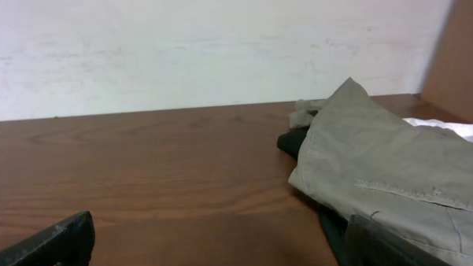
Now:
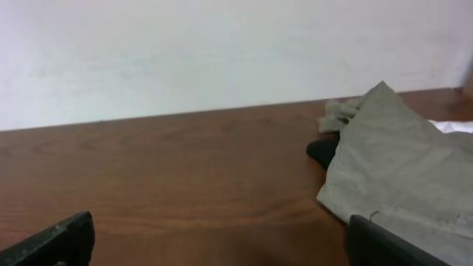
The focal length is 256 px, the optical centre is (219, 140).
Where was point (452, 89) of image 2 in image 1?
[412, 95]
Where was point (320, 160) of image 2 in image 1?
[291, 152]
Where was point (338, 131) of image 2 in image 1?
[308, 125]
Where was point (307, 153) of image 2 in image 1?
[278, 145]
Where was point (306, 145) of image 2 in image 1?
[277, 138]
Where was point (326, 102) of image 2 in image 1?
[296, 101]
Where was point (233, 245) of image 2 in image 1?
[195, 236]
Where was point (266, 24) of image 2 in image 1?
[236, 19]
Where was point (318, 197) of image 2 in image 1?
[289, 180]
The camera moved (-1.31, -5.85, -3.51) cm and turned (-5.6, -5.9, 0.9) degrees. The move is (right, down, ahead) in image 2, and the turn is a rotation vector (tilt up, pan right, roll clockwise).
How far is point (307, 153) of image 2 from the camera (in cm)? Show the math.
Match in image 1: (278, 145)
Lens distortion: small
With the camera's turn undone = (278, 145) rotated by (5.6, 5.9, -0.9) degrees = (307, 119)
Parallax in y = 119 − 153 = -34 px
Pixels from centre = 119 − 140 = -21 px
Depth = (focal length × move down − pixels from centre × move ahead) ÷ parallax = (256 × (-5.85) − (-21) × (-3.51)) ÷ (-34) = (-1497.6 − 73.71) ÷ (-34) = -1571.31 ÷ (-34) = 46.2 cm
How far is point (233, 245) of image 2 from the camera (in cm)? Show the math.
Match in image 1: (195, 236)
Lens distortion: small
With the camera's turn undone = (195, 236) rotated by (5.6, 5.9, -0.9) degrees = (223, 208)
Parallax in y = 208 − 245 = -37 px
Pixels from centre = 208 − 140 = 68 px
Depth = (focal length × move down − pixels from centre × move ahead) ÷ parallax = (256 × (-5.85) − 68 × (-3.51)) ÷ (-37) = (-1497.6 − (-238.68)) ÷ (-37) = -1258.92 ÷ (-37) = 34.0 cm
